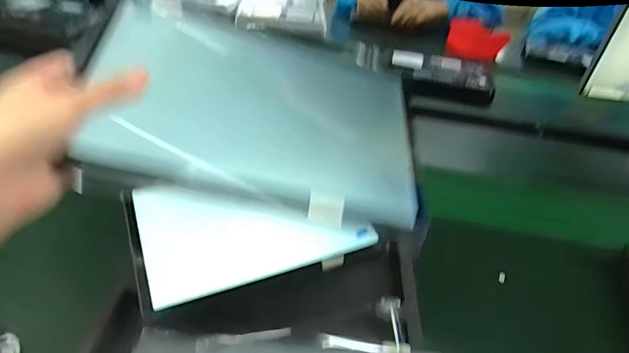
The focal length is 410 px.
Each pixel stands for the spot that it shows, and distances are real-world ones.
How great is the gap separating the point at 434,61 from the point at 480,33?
1.055 ft

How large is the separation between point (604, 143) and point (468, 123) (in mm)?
676

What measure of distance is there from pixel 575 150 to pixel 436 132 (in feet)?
2.410

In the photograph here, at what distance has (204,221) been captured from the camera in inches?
18.22

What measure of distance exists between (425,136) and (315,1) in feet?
2.167

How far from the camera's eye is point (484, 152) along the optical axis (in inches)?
42.71

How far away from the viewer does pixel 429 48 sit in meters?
1.263

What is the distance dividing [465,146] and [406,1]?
536mm

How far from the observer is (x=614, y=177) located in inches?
51.82

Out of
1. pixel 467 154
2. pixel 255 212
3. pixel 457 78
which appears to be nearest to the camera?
pixel 255 212

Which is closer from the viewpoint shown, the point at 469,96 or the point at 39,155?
the point at 39,155

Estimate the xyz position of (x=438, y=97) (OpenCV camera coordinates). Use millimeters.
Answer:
(313, -200, 1032)

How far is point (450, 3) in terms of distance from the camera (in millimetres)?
1346

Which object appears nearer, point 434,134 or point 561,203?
point 434,134

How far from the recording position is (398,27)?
132.7 cm

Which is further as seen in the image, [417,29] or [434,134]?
[417,29]

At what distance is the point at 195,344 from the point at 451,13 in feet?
4.364

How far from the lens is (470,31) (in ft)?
4.166

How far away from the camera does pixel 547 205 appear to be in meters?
1.491

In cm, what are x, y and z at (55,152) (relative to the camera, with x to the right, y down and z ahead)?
(-14.2, -1.3, 22.4)

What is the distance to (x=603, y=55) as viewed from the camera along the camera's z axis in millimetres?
739

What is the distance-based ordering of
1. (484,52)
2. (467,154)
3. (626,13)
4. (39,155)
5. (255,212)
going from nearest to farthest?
(39,155), (255,212), (626,13), (467,154), (484,52)

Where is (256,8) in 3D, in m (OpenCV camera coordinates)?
(-0.178, -0.522, 1.268)
